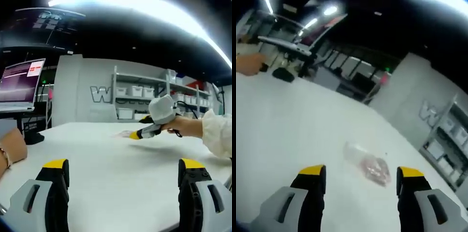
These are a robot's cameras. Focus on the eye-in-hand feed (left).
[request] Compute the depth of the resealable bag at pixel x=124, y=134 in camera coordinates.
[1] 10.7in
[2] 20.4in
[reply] 2
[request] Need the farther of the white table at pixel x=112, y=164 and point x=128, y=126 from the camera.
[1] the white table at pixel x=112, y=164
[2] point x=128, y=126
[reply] 2
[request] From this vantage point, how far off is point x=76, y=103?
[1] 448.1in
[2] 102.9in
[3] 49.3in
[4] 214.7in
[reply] 2
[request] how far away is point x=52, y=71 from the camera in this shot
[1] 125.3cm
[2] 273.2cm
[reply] 2
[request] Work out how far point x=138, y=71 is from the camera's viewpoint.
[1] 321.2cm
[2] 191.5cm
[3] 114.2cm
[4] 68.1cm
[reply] 1
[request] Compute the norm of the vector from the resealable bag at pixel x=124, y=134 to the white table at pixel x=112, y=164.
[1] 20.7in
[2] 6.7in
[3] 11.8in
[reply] 3
